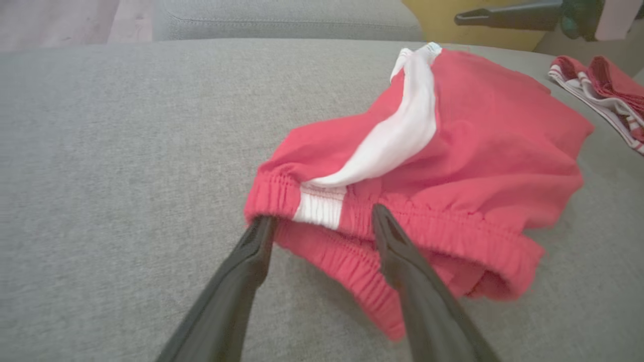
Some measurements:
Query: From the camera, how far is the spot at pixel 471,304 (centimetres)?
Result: 13.0 centimetres
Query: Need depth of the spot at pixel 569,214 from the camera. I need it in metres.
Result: 0.179 metres
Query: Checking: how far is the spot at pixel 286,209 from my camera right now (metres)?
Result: 0.097 metres
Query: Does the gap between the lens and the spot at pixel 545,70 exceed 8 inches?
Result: Yes
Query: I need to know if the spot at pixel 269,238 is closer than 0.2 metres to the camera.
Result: Yes
